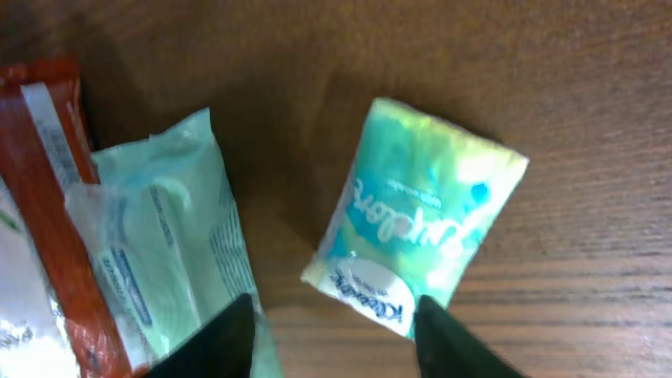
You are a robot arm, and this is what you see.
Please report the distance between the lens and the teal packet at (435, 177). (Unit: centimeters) 10.5 centimeters, roughly.
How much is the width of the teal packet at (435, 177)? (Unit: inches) I'd put it at 1.9 inches.
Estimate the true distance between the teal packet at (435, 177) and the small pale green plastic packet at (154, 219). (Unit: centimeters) approx 9.7 centimeters
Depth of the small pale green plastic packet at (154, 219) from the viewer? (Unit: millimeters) Around 120 millimeters.
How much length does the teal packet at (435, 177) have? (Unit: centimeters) Around 7.0 centimeters long.
